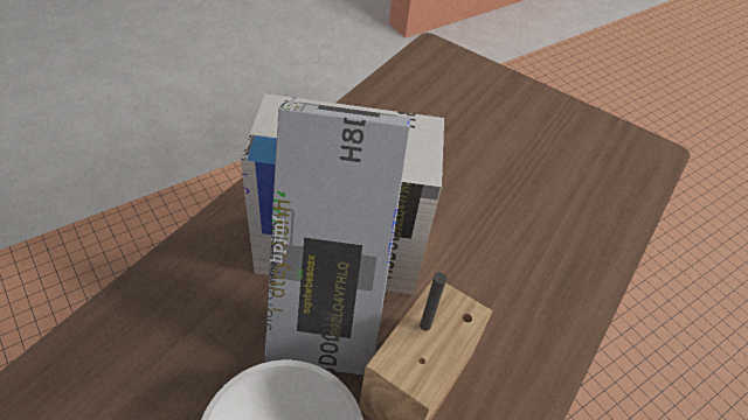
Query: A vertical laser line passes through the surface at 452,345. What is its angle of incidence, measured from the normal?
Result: 0°.
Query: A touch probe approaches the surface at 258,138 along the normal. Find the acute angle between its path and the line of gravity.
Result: 0°.
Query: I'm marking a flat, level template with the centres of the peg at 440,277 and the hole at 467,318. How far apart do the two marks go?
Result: 1.0 inches.
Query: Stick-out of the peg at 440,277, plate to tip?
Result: 2.0 inches.
